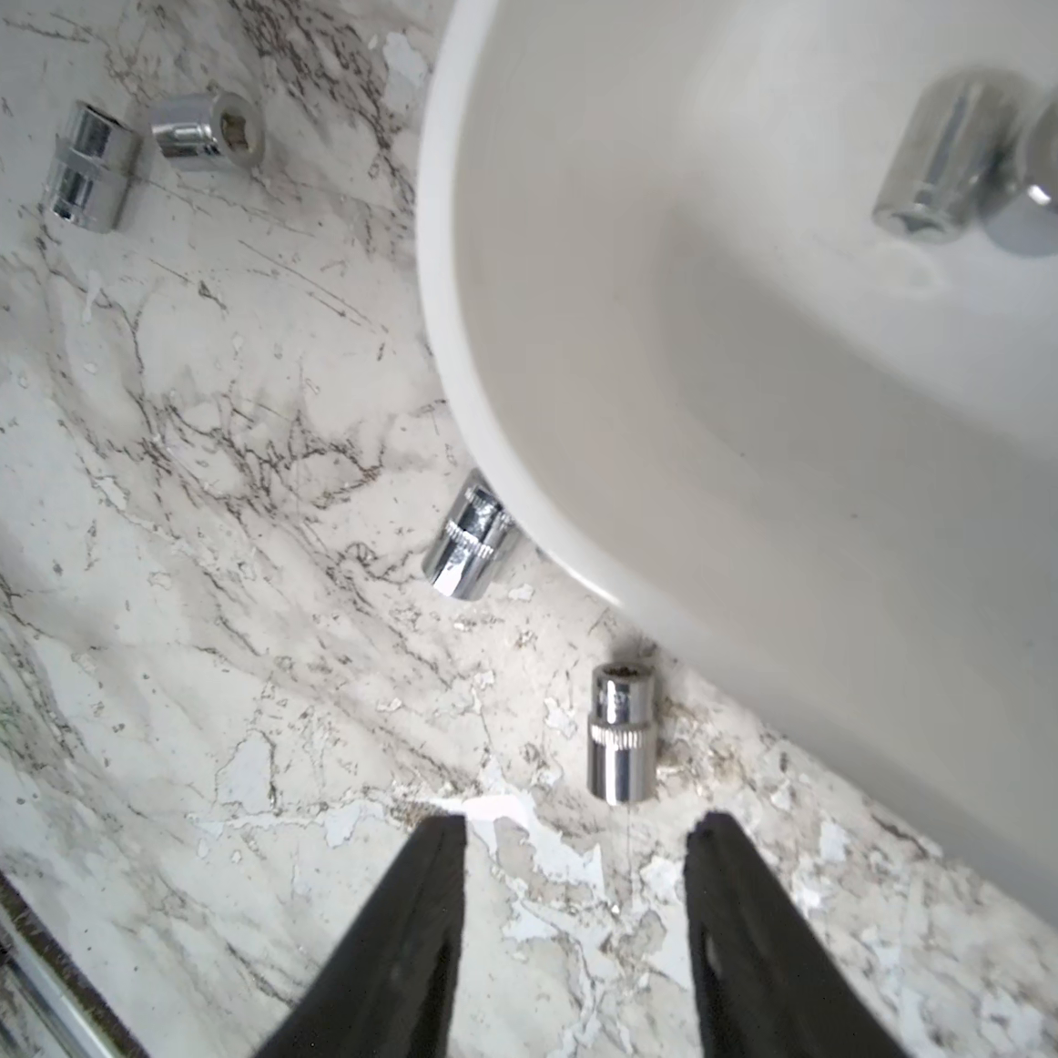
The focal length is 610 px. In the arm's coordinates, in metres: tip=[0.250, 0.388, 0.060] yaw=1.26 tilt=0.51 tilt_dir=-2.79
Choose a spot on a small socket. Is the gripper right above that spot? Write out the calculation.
Small socket: at (616, 732)
Where the gripper would land: (619, 748)
Gap right in the picture: about 0.000 m
Gap up in the picture: about 0.003 m
Picture right, in the arm's axes = (cos(yaw), sin(yaw)) = (cos(1.26), sin(1.26)) = (0.306, 0.952)
Picture up, in the arm's axes = (-sin(yaw), cos(yaw)) = (-0.952, 0.306)
Move = gap right * picture right + gap up * picture up = 0.000 * (0.306, 0.952) + 0.003 * (-0.952, 0.306) = (-0.003, 0.001) m
Goal = tip + move = (0.250, 0.388) + (-0.003, 0.001) = (0.247, 0.389) m
Length of the move = sqrt((-0.003)^2 + 0.001^2) = 0.003 m
Lined up (within 0.02 m)? 0.003 < 0.02, so yes
